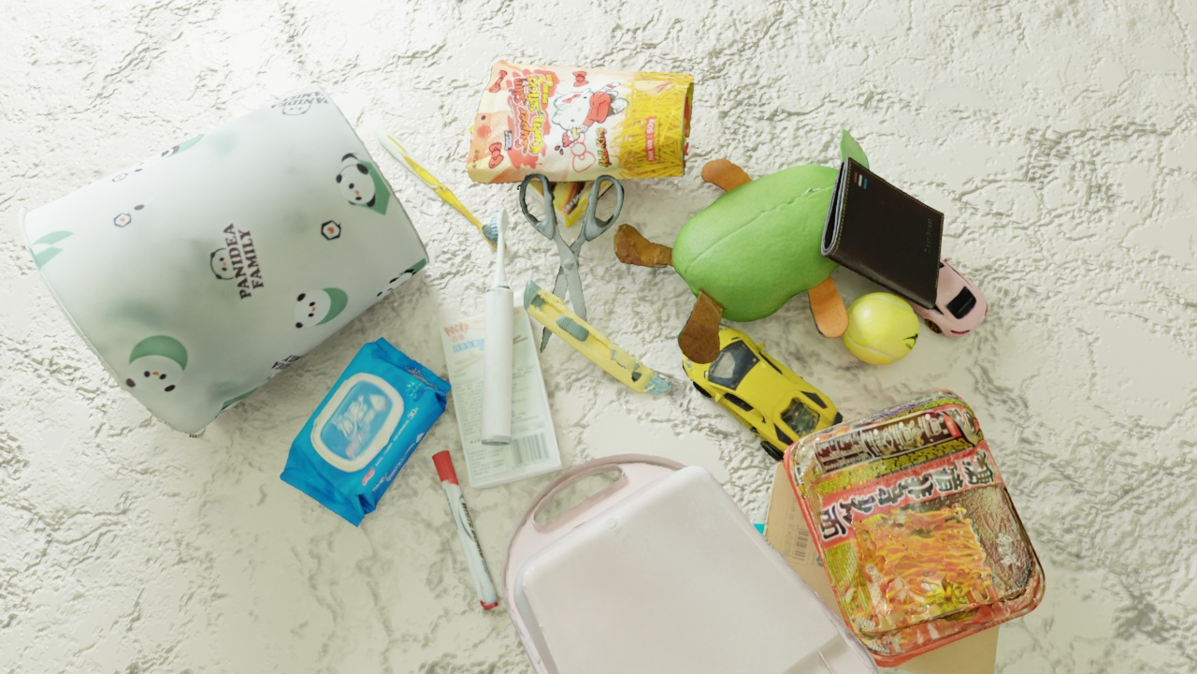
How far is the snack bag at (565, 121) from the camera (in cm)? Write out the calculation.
Edge pixels: (474, 120), (689, 136)
True size across the view ≈ 20.3 cm
Size in pixels = √((689 - 474)² + (136 - 120)²) = 216 px
Focal length ≈ 860 px
Depth = focal length × true size / size in pixels = 860 × 20.3 / 216 = 80.8 cm
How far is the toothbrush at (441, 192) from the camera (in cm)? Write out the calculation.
Edge pixels: (376, 132), (497, 241)
True size across the view ≈ 16.2 cm
Size in pixels = √((497 - 376)² + (241 - 132)²) = 163 px
Depth = focal length × true size / size in pixels = 860 × 16.2 / 163 = 85.5 cm
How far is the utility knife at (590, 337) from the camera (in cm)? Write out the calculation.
Edge pixels: (525, 286), (665, 393)
True size across the view ≈ 16.3 cm
Size in pixels = √((665 - 525)² + (393 - 286)²) = 176 px
Depth = focal length × true size / size in pixels = 860 × 16.3 / 176 = 79.6 cm
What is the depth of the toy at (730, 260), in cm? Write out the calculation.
Edge pixels: (620, 260), (833, 262)
True size across the view ≈ 19.4 cm
Size in pixels = √((833 - 620)² + (262 - 260)²) = 213 px
Depth = focal length × true size / size in pixels = 860 × 19.4 / 213 = 78.3 cm
